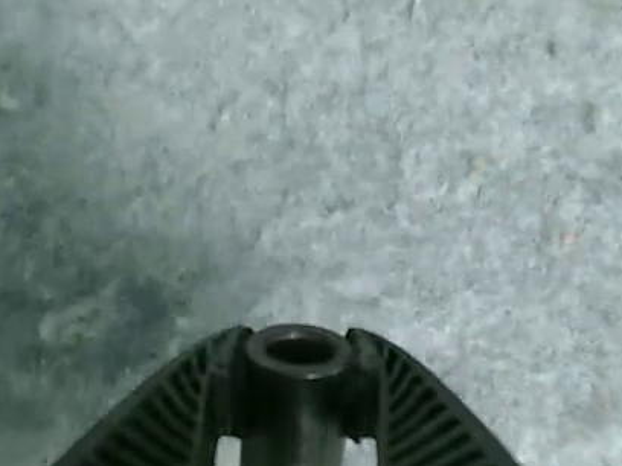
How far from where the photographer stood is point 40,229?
19.8 cm

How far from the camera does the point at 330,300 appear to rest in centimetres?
19.2

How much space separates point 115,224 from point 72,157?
0.082 ft

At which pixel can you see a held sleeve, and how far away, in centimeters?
(290, 462), 11.6 centimeters

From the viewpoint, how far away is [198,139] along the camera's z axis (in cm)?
20.5

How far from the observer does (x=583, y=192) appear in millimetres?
200

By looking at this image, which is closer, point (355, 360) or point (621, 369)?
point (355, 360)

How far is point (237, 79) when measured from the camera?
0.690ft

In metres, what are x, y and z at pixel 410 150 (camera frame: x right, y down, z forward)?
(0.030, -0.025, 0.204)

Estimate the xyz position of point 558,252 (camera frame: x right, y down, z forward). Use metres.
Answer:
(0.071, 0.005, 0.195)

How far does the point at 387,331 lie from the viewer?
7.45 inches

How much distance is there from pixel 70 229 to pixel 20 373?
0.041 meters

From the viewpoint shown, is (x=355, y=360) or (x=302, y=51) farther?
(x=302, y=51)

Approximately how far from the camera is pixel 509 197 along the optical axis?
0.200 meters

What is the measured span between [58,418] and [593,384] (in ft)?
0.466

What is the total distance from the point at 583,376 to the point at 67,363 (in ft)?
0.455

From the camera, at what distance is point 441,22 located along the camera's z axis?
0.215m

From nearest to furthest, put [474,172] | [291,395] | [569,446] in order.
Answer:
[291,395]
[569,446]
[474,172]
